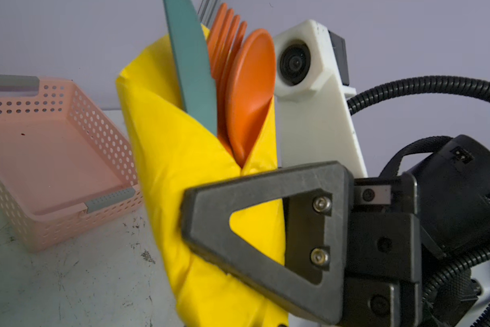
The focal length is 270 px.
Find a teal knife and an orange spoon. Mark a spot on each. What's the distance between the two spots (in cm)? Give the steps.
Teal knife: at (185, 32), depth ≈ 8.8 cm
Orange spoon: at (254, 66), depth ≈ 10.5 cm
Difference in the image plane ≈ 2.4 cm
Depth difference = 10.5 - 8.8 = 1.7 cm
Total distance = √(difference in the image plane² + depth difference²) = √(2.4² + 1.7²) = 2.9 cm
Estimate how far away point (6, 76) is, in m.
0.458
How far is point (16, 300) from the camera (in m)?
0.328
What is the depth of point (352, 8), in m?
0.566
